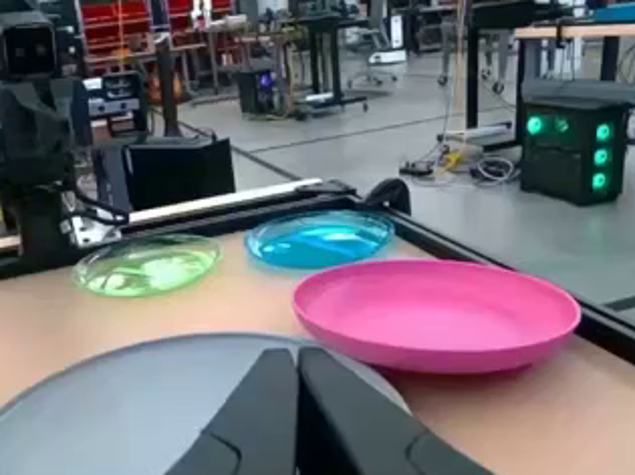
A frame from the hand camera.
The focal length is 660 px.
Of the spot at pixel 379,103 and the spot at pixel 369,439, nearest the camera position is the spot at pixel 369,439.
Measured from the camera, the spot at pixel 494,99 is 5.11 meters away.
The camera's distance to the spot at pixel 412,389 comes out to 0.43 meters.
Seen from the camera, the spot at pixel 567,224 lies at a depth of 3.28 meters.
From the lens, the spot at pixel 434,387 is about 0.43 meters away.
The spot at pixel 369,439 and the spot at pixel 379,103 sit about 5.52 meters from each other.
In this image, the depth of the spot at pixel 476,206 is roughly 3.67 meters.
